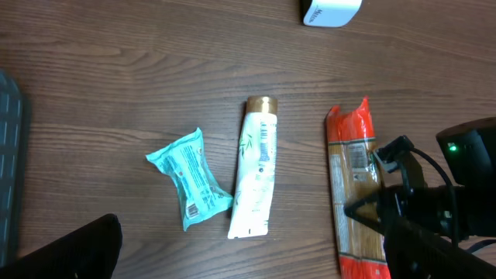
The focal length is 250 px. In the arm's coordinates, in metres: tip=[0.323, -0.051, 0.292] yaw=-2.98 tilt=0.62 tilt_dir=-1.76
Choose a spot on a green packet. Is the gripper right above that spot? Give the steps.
Green packet: pixel (180, 160)
Where the gripper would land: (202, 185)
Offset right in the image: about -0.032 m
Offset up in the image: about 0.036 m
Image right, in the arm's axes = (cos(yaw), sin(yaw)) = (cos(-2.98), sin(-2.98)) = (-0.987, -0.161)
Image up, in the arm's axes = (-sin(yaw), cos(yaw)) = (0.161, -0.987)
Move = offset right * image right + offset up * image up = -0.032 * (-0.987, -0.161) + 0.036 * (0.161, -0.987) = (0.037, -0.030) m
New position = tip + move = (0.323, -0.051) + (0.037, -0.030) = (0.360, -0.081) m
Distance to move = sqrt(0.037^2 + (-0.030)^2) = 0.048 m
Lined up (within 0.02 m)? 0.048 >= 0.02, so no
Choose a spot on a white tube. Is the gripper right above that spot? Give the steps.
White tube: pixel (259, 135)
Where the gripper would land: (202, 185)
Offset right in the image: about 0.079 m
Offset up in the image: about 0.073 m
Image right, in the arm's axes = (cos(yaw), sin(yaw)) = (cos(-2.98), sin(-2.98)) = (-0.987, -0.161)
Image up, in the arm's axes = (-sin(yaw), cos(yaw)) = (0.161, -0.987)
Move = offset right * image right + offset up * image up = 0.079 * (-0.987, -0.161) + 0.073 * (0.161, -0.987) = (-0.066, -0.085) m
New position = tip + move = (0.323, -0.051) + (-0.066, -0.085) = (0.257, -0.136) m
Distance to move = sqrt((-0.066)^2 + (-0.085)^2) = 0.108 m
Lined up (within 0.02 m)? 0.108 >= 0.02, so no
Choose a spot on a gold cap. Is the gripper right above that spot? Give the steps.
Gold cap: pixel (260, 104)
Where the gripper would land: (202, 185)
Offset right in the image: about 0.080 m
Offset up in the image: about 0.120 m
Image right, in the arm's axes = (cos(yaw), sin(yaw)) = (cos(-2.98), sin(-2.98)) = (-0.987, -0.161)
Image up, in the arm's axes = (-sin(yaw), cos(yaw)) = (0.161, -0.987)
Move = offset right * image right + offset up * image up = 0.080 * (-0.987, -0.161) + 0.120 * (0.161, -0.987) = (-0.060, -0.131) m
New position = tip + move = (0.323, -0.051) + (-0.060, -0.131) = (0.263, -0.182) m
Distance to move = sqrt((-0.060)^2 + (-0.131)^2) = 0.144 m
Lined up (within 0.02 m)? 0.144 >= 0.02, so no
